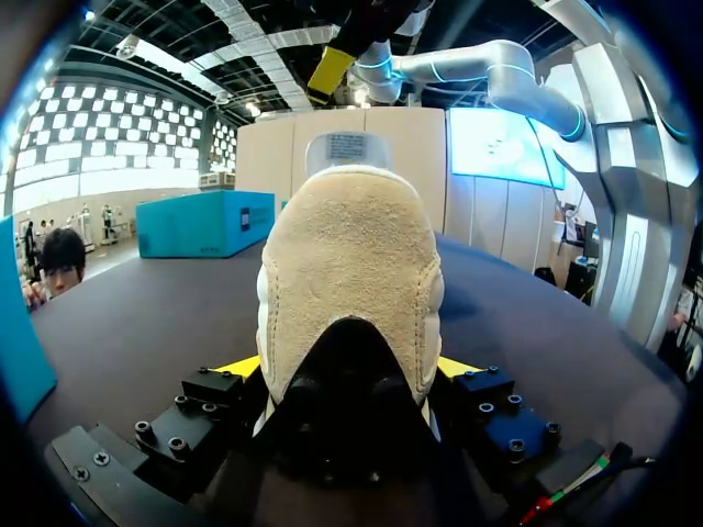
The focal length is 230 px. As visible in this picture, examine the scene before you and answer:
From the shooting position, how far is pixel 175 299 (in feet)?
0.78

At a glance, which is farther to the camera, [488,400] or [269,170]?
[269,170]

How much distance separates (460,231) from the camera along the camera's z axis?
7.056ft

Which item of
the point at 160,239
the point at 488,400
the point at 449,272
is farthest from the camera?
the point at 160,239

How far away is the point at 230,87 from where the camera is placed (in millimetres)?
4117

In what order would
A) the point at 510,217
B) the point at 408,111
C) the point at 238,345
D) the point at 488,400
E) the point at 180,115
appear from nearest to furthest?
the point at 488,400
the point at 238,345
the point at 408,111
the point at 510,217
the point at 180,115

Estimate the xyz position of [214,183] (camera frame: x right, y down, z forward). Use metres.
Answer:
(-2.536, -1.595, 3.626)

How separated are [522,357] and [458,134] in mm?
2123

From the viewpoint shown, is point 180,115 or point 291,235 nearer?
point 291,235

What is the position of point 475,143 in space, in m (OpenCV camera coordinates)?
(1.075, -1.078, 1.570)

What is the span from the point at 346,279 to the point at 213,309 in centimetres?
21.3

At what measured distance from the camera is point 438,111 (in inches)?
70.91

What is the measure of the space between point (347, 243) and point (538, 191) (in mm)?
2925

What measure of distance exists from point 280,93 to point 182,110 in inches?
106.43

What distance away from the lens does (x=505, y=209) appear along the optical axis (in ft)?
6.89

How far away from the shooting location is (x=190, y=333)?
175mm

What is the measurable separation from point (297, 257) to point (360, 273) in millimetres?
24

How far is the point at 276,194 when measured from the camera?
241.5 cm

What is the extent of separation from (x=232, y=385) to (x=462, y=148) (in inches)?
86.02

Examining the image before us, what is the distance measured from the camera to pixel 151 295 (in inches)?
9.33

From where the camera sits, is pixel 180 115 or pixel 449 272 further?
pixel 180 115

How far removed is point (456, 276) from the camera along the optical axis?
0.36m

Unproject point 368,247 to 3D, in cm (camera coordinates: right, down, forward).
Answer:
(0.7, -0.8, 8.4)
